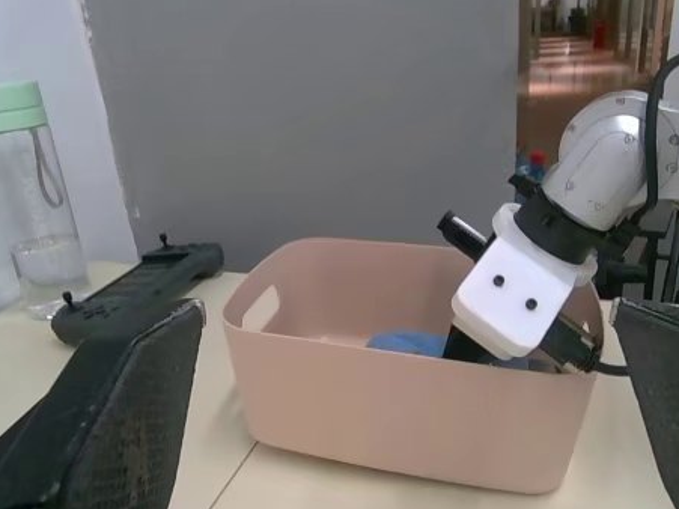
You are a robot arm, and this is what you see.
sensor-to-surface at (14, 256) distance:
68.3 cm
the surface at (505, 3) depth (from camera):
64.8 cm
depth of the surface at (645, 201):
30.9 cm
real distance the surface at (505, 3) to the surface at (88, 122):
59.3 cm
